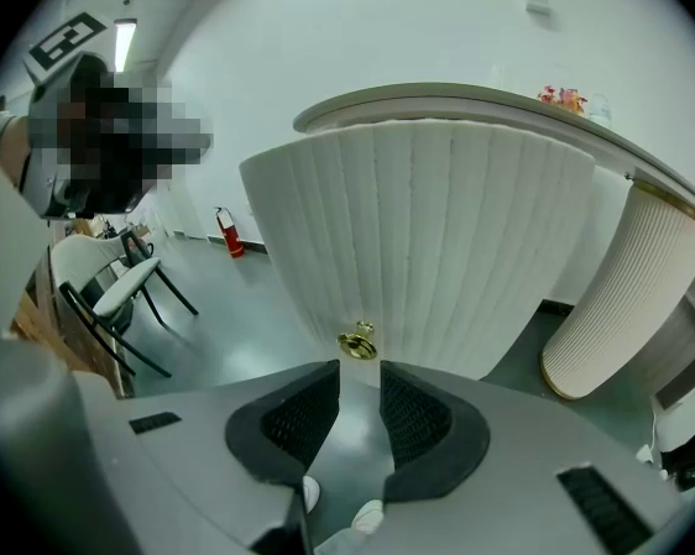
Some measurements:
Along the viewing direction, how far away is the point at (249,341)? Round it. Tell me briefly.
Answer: The depth is 84 cm.
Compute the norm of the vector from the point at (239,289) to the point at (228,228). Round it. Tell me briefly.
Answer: Approximately 64 cm.
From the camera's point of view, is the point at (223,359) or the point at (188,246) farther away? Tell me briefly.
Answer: The point at (188,246) sits farther back.
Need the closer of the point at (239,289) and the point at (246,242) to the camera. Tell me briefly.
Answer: The point at (239,289) sits closer.
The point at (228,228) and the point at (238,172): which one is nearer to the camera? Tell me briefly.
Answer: It looks like the point at (238,172) is nearer.
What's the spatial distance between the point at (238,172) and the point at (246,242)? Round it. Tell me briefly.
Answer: Around 65 cm, point to point.
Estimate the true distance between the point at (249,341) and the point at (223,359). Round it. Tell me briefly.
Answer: My estimate is 15 cm.
